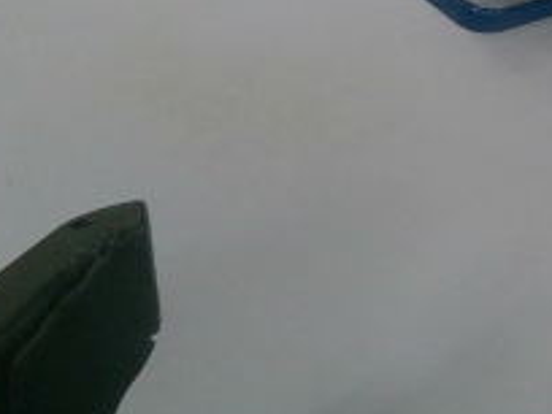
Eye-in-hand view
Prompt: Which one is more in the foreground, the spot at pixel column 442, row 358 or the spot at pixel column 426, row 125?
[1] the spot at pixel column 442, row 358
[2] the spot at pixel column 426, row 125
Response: 1

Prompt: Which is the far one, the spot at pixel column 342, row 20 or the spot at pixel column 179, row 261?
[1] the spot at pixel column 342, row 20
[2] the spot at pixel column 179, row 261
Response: 1

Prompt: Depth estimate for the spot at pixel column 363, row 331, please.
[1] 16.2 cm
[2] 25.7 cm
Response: 1

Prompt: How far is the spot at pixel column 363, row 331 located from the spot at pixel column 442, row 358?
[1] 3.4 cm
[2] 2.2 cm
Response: 2

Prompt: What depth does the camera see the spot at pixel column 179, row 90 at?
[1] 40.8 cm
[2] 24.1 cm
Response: 2

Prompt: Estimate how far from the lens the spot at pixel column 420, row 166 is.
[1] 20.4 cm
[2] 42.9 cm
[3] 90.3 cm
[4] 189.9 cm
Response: 1

